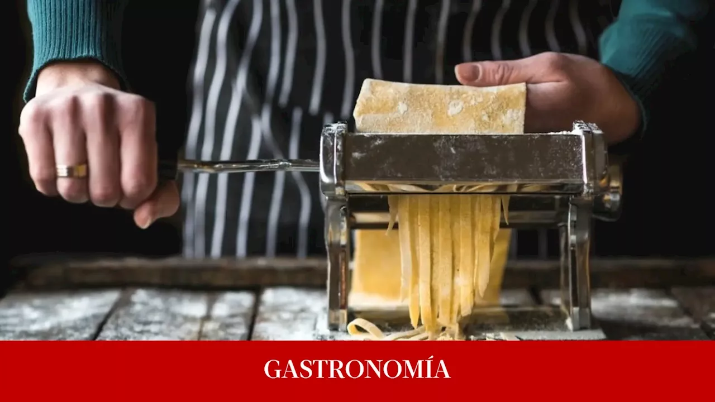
At what distance from the camera does the pasta machine roller at (459, 167) appear?
A) 49.3 centimetres B) 153.6 centimetres C) 87.0 centimetres D) 271.2 centimetres

C)

Estimate how far the surface at (606, 95) lies from the pasta machine roller at (459, 167) in the physical scene.
A) 44.3 centimetres B) 23.4 centimetres C) 83.9 centimetres D) 12.4 centimetres

B)

what depth is the surface at (174, 299) at
A) 108.7 centimetres B) 72.2 centimetres C) 163.7 centimetres

A)

What's the z-distance of the surface at (606, 95) from the camera?
A) 104.3 centimetres B) 174.6 centimetres

A)

What distance is there between the surface at (634, 66) and the surface at (174, 299)?
A) 31.3 centimetres B) 46.0 centimetres

B)

what depth is the surface at (554, 20) at
A) 112.1 centimetres B) 167.9 centimetres C) 251.3 centimetres

A)

Find the distance between the surface at (634, 66) and the camera.
A) 56.0 centimetres B) 29.5 centimetres C) 15.6 centimetres D) 106.3 centimetres

D)

